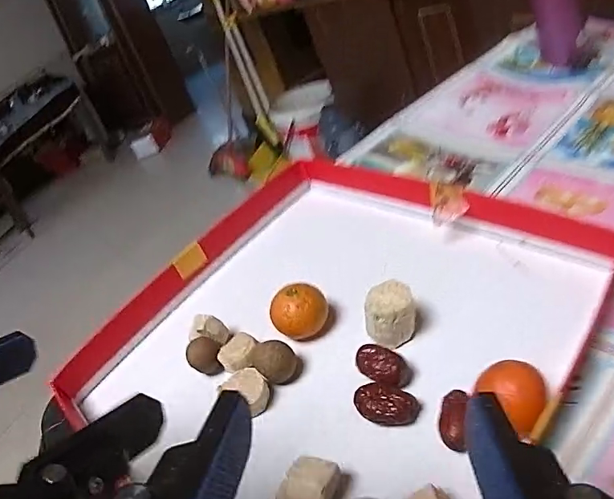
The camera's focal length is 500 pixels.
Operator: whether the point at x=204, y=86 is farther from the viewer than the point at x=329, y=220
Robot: Yes.
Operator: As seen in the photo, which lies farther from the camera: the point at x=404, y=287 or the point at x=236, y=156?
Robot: The point at x=236, y=156.
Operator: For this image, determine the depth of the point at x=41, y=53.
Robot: 4.11 m.
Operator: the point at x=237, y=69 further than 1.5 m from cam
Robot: Yes.
